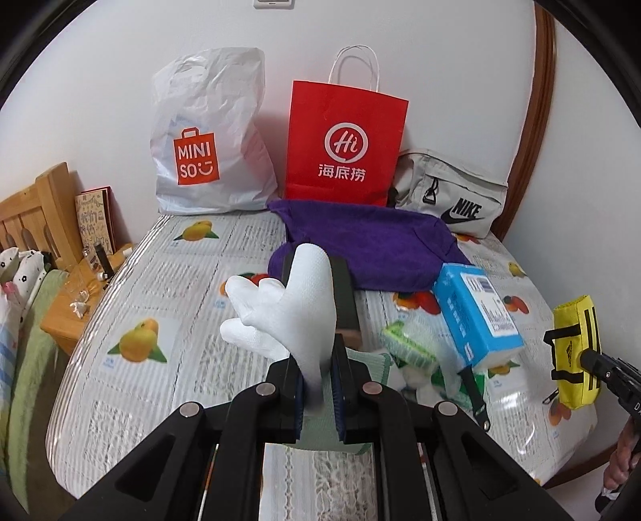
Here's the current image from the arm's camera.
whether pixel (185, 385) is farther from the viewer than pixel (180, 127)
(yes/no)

No

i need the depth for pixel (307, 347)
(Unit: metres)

Approximately 0.091 m

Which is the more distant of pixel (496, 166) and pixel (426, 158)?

Pixel (496, 166)

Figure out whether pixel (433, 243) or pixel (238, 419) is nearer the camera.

Pixel (238, 419)

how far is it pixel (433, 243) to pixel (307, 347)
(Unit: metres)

Approximately 0.466 m

